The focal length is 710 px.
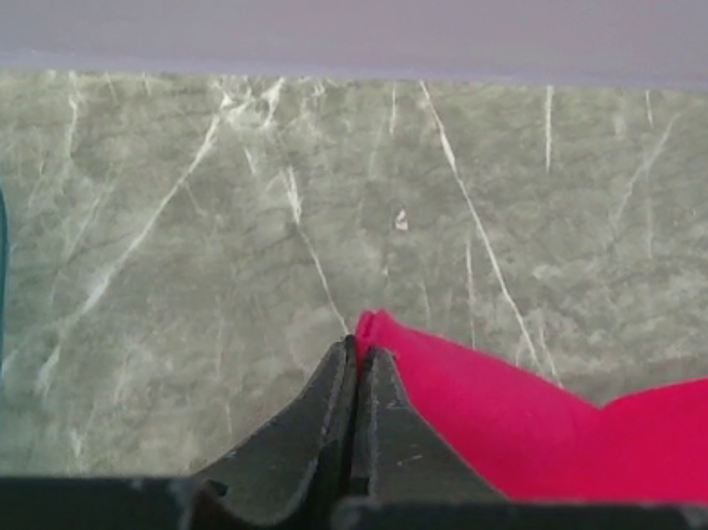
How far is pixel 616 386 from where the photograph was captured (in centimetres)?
38.8

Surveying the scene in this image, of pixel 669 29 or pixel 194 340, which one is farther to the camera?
pixel 669 29

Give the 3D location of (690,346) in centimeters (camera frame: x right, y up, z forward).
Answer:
(20.3, -4.9, 41.4)

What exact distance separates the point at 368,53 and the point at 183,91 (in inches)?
4.19

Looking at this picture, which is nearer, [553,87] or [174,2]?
[174,2]

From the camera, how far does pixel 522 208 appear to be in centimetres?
41.4

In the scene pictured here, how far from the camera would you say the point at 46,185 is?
1.110ft

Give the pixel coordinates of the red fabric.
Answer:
(685, 454)

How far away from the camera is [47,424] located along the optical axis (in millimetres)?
301

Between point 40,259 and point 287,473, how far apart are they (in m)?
0.278

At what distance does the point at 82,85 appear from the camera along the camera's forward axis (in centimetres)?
36.2

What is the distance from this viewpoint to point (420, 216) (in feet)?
1.286

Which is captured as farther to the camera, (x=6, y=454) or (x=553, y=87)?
(x=553, y=87)

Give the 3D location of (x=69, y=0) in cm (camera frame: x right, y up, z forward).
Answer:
(-13.1, 12.2, 33.4)

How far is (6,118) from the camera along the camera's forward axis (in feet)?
1.130

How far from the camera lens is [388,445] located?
90mm

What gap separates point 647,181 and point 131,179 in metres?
0.316

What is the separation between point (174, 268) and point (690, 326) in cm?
30.2
